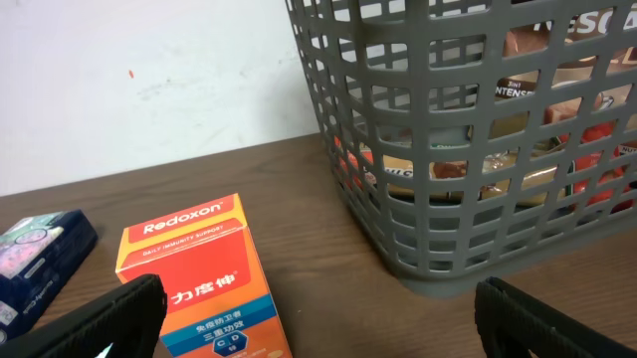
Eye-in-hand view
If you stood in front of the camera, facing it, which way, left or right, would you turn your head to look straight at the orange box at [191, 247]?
right
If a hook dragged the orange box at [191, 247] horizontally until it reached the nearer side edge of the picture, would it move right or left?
left
